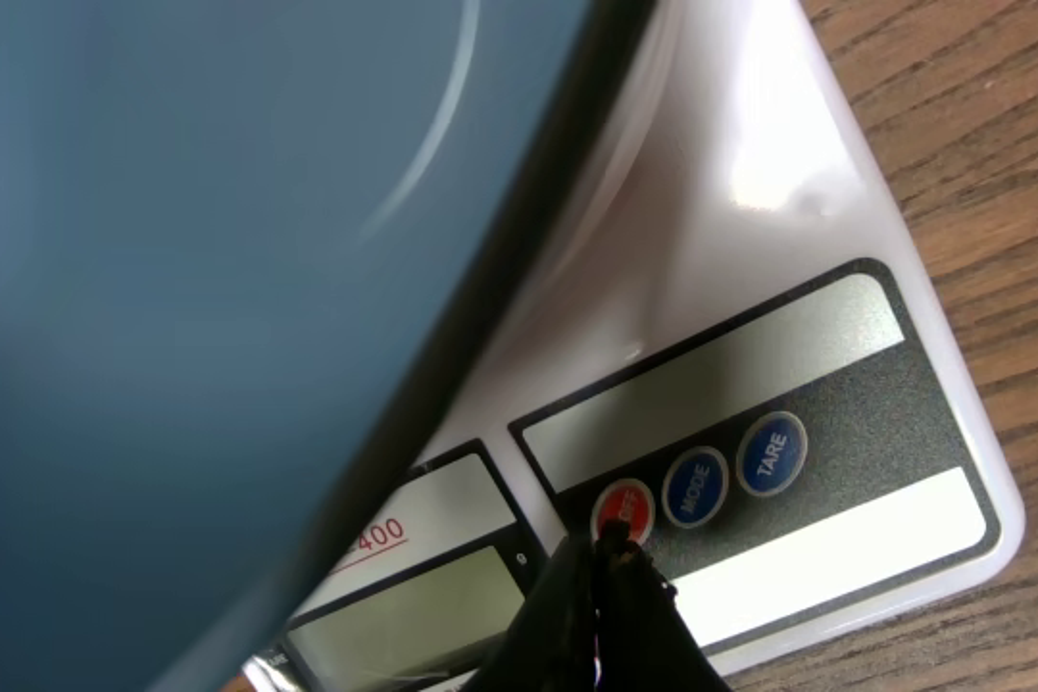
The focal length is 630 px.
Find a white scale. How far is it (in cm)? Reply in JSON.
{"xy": [717, 393], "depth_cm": 10.4}
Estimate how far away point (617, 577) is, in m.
0.078
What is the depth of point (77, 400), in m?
0.120
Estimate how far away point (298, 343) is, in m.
0.116
